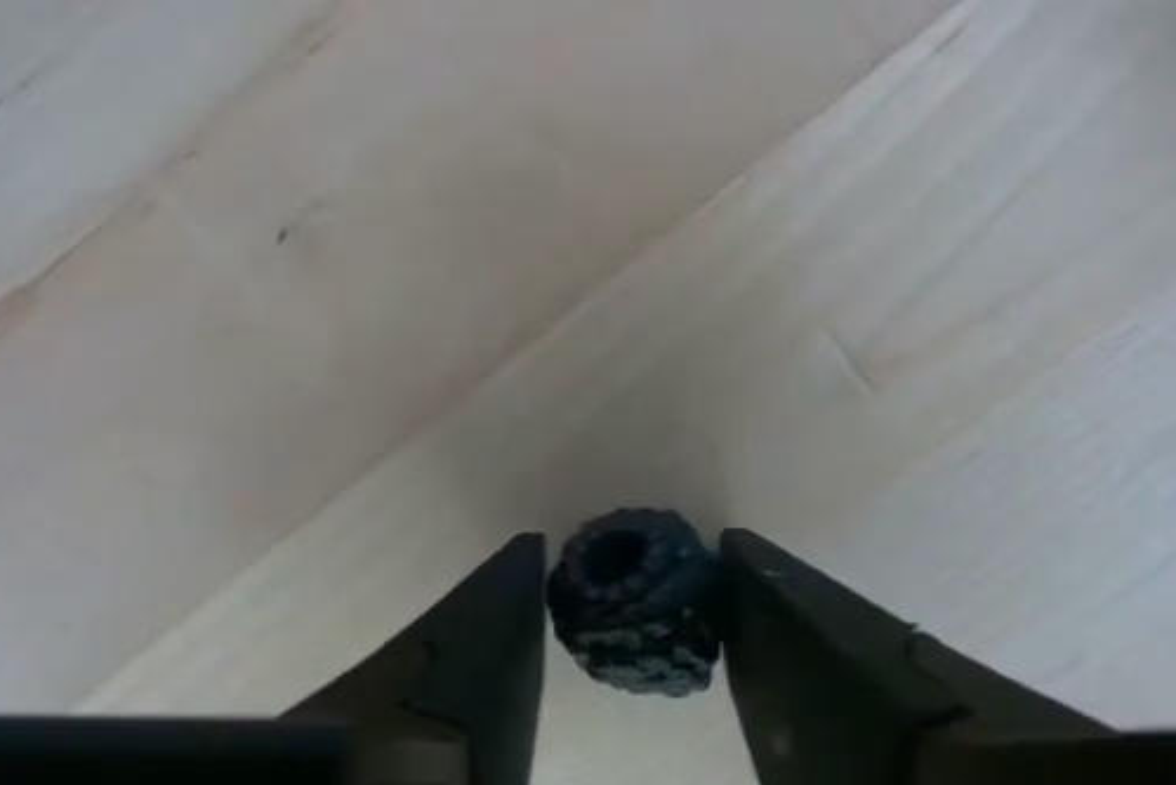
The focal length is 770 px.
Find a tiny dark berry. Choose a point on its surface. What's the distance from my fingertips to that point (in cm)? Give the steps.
Where the fingertips would meet: pixel (612, 566), depth ≈ 11.0 cm
Tiny dark berry: pixel (632, 599), depth ≈ 9.2 cm
Forward = object depth - fingertip depth = 9.2 - 11.0 = -1.8 cm
Right of the fingertips ≈ 0.1 cm
Down from the fingertips ≈ 0.1 cm
Total distance = √(forward² + right² + down²) = √((-1.8)² + 0.1² + 0.1²) = 1.8 cm
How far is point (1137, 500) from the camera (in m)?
0.11
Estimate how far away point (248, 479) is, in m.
0.11
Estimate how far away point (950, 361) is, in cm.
10.4
